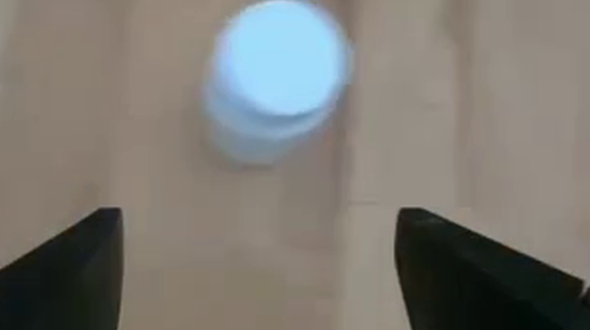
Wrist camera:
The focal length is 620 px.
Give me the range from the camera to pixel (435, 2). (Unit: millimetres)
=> 268
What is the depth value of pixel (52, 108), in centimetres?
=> 23.1
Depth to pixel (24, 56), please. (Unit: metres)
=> 0.233
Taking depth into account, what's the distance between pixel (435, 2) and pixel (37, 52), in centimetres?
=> 16.6
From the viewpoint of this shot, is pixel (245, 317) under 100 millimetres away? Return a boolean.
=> false
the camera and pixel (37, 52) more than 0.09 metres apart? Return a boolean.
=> true
